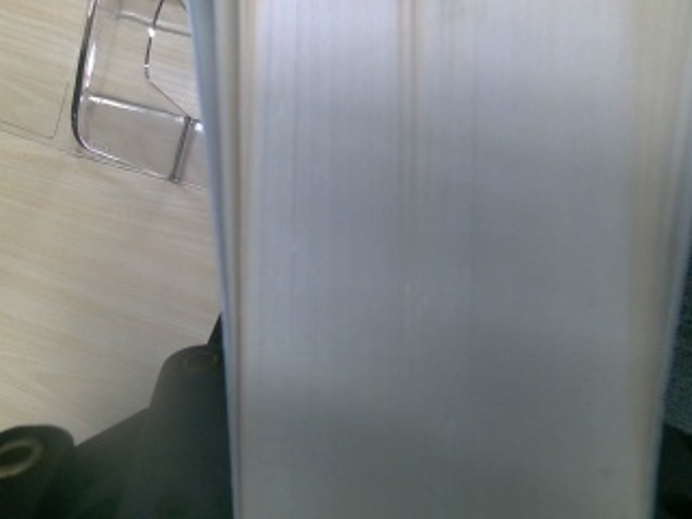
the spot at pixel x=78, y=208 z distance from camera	320 mm.
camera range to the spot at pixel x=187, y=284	319 mm.
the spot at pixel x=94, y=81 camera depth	317 mm.
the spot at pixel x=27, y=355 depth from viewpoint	325 mm.
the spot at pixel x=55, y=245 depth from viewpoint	322 mm.
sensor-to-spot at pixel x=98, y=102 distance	317 mm.
